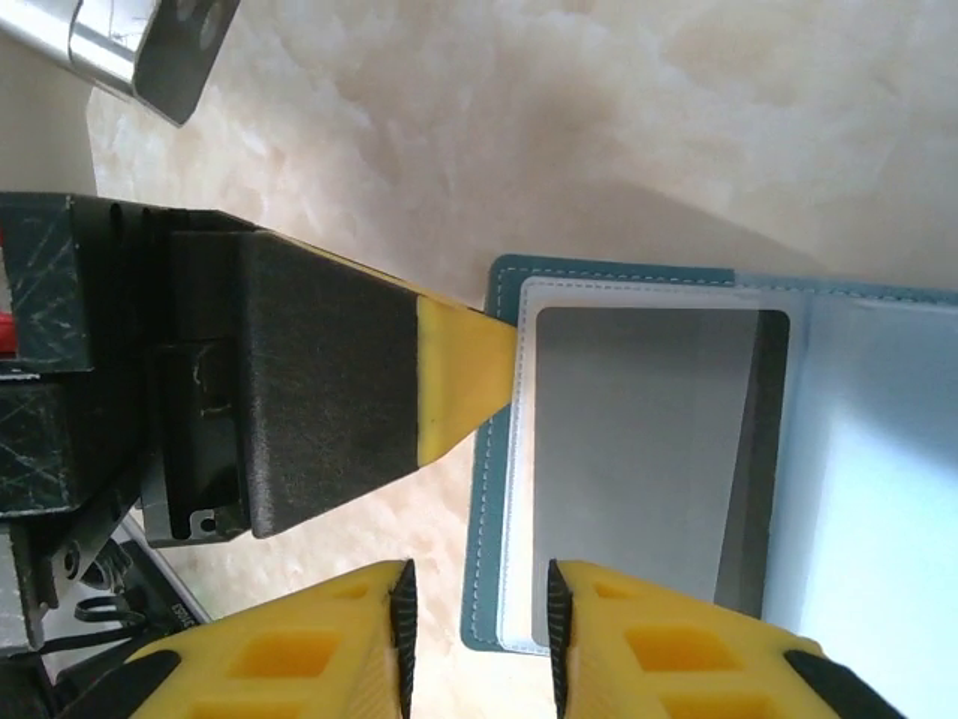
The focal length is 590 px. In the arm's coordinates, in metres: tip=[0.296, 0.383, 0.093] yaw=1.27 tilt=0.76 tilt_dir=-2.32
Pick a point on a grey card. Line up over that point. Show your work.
Grey card: at (650, 396)
Where the gripper would land: (644, 488)
Error right in the picture ≈ 0.000 m
Error up in the picture ≈ 0.021 m
Picture right, in the arm's axes = (cos(yaw), sin(yaw)) = (cos(1.27), sin(1.27)) = (0.296, 0.955)
Picture up, in the arm's axes = (-sin(yaw), cos(yaw)) = (-0.955, 0.296)
Move = error right * picture right + error up * picture up = 0.000 * (0.296, 0.955) + 0.021 * (-0.955, 0.296) = (-0.020, 0.006) m
Goal = tip + move = (0.296, 0.383) + (-0.020, 0.006) = (0.276, 0.389) m
Distance to move = sqrt((-0.020)^2 + 0.006^2) = 0.021 m
Lined up to begin with (within 0.02 m)? 0.021 >= 0.02, so no
